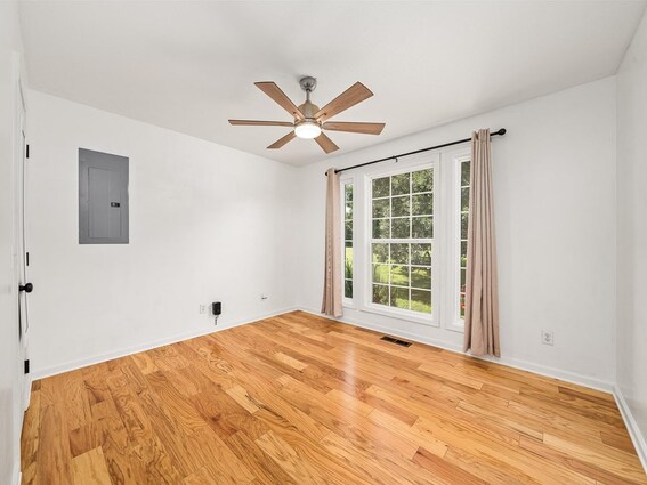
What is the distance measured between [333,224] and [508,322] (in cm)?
241

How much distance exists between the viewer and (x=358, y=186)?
408 cm

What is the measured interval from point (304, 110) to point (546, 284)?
266 cm

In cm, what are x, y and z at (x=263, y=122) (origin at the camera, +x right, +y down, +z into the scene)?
(-49, -95, 220)

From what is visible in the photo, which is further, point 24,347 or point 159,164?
point 159,164

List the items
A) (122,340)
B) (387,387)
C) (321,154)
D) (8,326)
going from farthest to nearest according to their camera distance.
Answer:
(321,154)
(122,340)
(387,387)
(8,326)

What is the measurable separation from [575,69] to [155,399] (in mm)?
4149

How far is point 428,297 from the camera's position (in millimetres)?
3515

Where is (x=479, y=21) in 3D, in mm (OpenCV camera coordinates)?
(959, -1370, 1785)

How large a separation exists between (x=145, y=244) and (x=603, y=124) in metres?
4.46

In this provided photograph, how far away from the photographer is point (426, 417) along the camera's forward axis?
6.64 feet

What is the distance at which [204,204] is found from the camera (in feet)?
11.8

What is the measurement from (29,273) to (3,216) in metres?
1.76

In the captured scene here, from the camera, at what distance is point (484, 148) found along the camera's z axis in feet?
9.50

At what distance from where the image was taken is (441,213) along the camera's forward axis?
3299 millimetres

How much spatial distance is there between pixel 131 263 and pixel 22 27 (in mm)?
2041

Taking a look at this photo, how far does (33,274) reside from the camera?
233 cm

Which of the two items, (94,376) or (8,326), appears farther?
(94,376)

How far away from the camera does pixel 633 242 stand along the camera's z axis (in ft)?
6.47

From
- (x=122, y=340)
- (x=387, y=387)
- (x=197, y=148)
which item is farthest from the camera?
(x=197, y=148)

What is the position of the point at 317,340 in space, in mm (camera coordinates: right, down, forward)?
(-83, 1203, 3435)

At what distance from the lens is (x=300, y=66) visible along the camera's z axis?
2.15 meters
